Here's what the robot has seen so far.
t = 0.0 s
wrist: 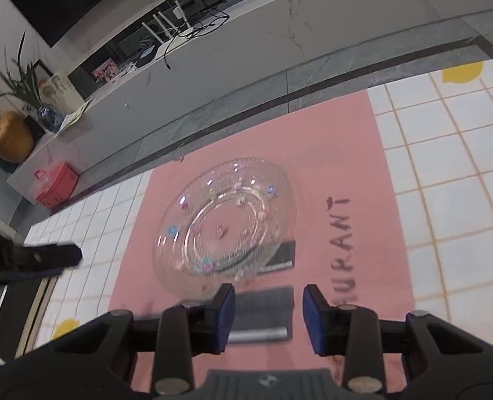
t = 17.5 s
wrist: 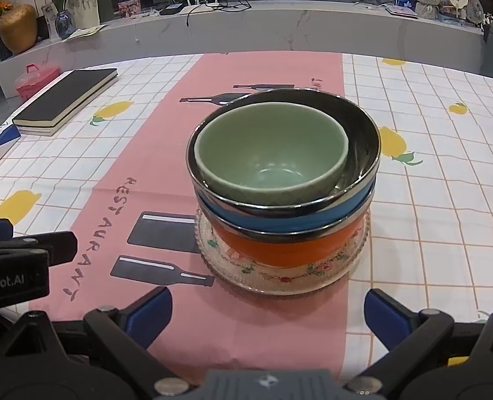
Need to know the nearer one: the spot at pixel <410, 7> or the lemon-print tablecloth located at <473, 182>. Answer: the lemon-print tablecloth located at <473, 182>
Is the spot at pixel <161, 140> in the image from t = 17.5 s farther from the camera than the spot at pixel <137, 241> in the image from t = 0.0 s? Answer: yes
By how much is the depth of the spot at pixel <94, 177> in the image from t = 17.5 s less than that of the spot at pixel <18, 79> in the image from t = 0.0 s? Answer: 1091 mm
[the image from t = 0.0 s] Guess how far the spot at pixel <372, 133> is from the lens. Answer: 273 mm
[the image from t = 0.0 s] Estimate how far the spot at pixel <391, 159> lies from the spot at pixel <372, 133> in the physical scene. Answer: 39 mm
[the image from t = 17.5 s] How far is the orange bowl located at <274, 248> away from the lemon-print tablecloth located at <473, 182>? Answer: 286 mm
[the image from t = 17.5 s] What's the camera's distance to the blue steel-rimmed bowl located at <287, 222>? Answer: 175 mm
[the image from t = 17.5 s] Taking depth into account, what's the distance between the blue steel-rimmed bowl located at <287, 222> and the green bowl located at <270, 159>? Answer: 73 mm
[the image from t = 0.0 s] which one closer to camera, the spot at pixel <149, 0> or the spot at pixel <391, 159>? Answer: the spot at pixel <391, 159>
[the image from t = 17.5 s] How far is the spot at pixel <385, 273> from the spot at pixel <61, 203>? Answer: 364 mm
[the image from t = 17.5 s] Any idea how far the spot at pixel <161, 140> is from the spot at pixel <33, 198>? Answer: 194 mm
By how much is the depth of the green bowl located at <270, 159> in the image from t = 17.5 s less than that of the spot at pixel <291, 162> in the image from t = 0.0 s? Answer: 67 mm
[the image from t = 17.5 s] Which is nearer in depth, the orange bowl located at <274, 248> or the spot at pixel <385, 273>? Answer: the orange bowl located at <274, 248>
